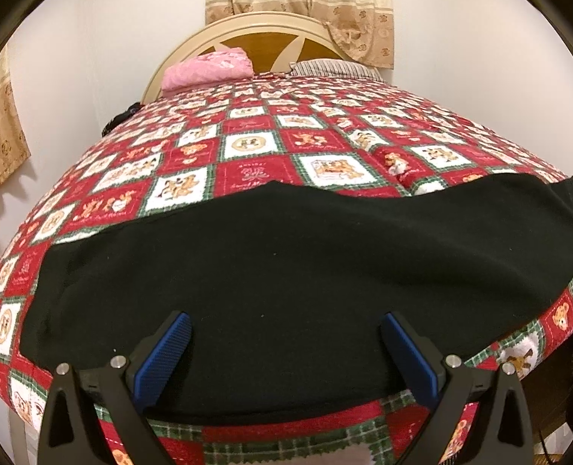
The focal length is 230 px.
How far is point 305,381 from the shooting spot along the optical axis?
0.09 m

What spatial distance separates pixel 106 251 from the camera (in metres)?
0.15

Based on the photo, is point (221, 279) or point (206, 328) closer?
point (206, 328)

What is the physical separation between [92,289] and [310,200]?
0.18 meters

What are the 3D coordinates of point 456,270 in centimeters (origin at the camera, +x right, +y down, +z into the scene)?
(10.4, 2.1, 11.1)

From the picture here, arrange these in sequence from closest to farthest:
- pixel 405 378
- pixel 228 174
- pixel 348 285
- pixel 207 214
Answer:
1. pixel 405 378
2. pixel 348 285
3. pixel 207 214
4. pixel 228 174

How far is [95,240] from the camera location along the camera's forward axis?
0.15 metres

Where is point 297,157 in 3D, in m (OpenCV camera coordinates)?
(0.015, -0.095, 0.283)

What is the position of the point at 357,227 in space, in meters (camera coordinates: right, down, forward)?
(0.045, -0.003, 0.141)

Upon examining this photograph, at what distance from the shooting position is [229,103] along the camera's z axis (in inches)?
23.99

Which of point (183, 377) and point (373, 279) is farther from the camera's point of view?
point (373, 279)

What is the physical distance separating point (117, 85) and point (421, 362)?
2.20 m

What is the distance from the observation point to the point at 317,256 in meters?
0.14

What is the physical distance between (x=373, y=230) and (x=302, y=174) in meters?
0.14

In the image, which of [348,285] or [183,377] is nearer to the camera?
[183,377]

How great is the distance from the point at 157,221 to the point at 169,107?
871mm

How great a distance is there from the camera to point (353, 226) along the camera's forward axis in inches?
5.60

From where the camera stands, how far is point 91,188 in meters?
0.29

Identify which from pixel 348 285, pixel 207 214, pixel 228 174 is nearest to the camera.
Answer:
pixel 348 285

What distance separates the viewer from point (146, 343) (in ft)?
0.24

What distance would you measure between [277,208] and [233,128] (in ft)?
0.93

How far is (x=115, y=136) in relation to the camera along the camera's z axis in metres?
0.55

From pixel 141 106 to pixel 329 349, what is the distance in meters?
1.96
